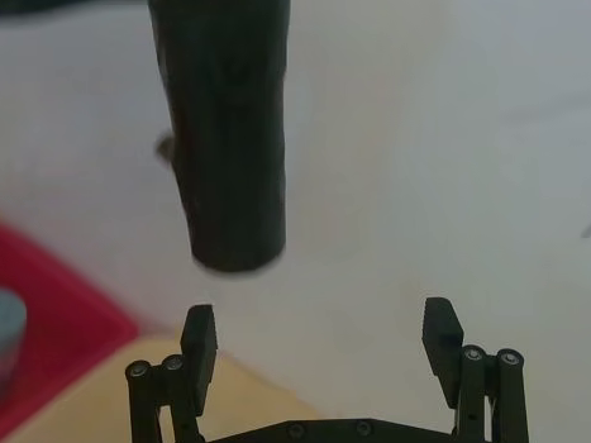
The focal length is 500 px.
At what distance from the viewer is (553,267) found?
291mm

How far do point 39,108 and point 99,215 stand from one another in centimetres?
10.0

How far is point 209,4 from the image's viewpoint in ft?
0.477

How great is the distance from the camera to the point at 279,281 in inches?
14.63

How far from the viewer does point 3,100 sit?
41.7 cm

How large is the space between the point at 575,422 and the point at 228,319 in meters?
0.251

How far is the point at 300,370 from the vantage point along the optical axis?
15.24 inches

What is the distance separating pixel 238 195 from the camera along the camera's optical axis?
0.657 ft

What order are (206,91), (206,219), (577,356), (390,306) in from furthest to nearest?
1. (390,306)
2. (577,356)
3. (206,219)
4. (206,91)

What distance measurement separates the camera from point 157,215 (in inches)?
15.68

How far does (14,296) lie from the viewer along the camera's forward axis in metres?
0.351

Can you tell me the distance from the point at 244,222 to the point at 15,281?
323mm

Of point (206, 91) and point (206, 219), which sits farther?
point (206, 219)

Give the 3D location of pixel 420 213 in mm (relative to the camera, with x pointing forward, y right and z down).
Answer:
(314, 79, -5)

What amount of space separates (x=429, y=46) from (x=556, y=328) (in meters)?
0.184

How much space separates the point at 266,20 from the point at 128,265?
31.5cm

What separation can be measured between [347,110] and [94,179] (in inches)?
8.73

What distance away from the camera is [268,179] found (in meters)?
0.201

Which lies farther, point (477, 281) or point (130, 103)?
point (130, 103)

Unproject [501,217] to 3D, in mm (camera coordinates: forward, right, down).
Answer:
(297, 124, -3)

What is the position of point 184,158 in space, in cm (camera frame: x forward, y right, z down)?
(19.5, -4.4, -2.5)

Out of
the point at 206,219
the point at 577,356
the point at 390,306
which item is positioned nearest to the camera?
the point at 206,219

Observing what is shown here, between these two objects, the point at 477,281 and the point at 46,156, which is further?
the point at 46,156
